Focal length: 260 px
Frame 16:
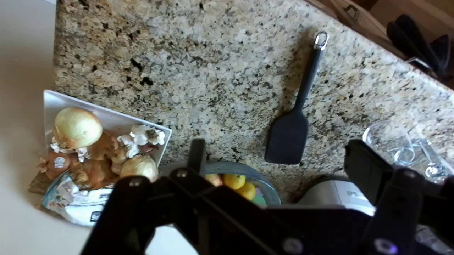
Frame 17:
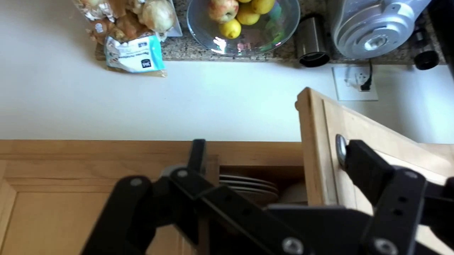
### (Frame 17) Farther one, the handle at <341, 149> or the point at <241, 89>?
the point at <241, 89>

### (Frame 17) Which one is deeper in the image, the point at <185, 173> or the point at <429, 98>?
the point at <429, 98>

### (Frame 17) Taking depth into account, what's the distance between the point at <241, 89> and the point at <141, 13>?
359 mm

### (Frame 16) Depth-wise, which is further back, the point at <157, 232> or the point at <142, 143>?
the point at <157, 232>

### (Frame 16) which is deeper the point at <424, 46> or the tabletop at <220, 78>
the point at <424, 46>

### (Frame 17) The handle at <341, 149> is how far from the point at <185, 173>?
104 mm

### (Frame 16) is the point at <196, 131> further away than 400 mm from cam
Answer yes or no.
yes

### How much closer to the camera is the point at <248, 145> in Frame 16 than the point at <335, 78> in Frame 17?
172 mm

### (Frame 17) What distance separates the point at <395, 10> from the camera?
592 mm

